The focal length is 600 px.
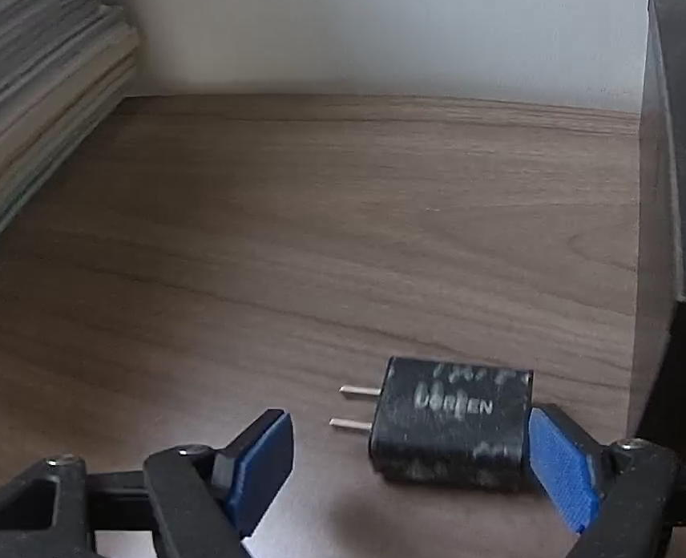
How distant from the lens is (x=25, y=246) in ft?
1.013

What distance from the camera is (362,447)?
18.5 centimetres

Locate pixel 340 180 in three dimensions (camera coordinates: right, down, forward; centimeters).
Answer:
(-0.2, -4.7, 28.6)

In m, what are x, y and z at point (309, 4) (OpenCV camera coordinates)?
(-0.023, -0.162, 0.328)

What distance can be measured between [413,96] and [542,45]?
80 millimetres

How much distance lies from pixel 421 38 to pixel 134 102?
21.7 cm

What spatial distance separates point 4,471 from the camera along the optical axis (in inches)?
8.02

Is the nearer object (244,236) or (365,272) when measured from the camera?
(365,272)

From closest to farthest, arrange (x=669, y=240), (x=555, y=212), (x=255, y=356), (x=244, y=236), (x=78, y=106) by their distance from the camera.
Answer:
(x=669, y=240) → (x=255, y=356) → (x=555, y=212) → (x=244, y=236) → (x=78, y=106)

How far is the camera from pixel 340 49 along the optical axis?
1.127 ft

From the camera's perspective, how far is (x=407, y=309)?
0.726 feet

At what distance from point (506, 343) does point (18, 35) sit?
0.319 meters

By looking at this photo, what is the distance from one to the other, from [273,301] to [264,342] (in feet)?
0.068

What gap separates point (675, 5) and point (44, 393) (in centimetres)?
31.4

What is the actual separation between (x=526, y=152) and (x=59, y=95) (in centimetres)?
28.4

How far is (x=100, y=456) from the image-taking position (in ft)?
0.660

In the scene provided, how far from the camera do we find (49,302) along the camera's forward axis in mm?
268

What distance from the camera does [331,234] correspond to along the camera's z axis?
26.0 centimetres

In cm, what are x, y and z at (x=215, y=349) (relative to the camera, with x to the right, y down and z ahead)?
(-4.9, 2.7, 22.7)

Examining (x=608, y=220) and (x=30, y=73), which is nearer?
(x=608, y=220)

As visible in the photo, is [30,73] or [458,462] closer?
[458,462]

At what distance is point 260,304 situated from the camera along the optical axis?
0.239 meters

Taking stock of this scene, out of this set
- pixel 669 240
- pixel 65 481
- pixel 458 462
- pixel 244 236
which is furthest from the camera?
pixel 244 236
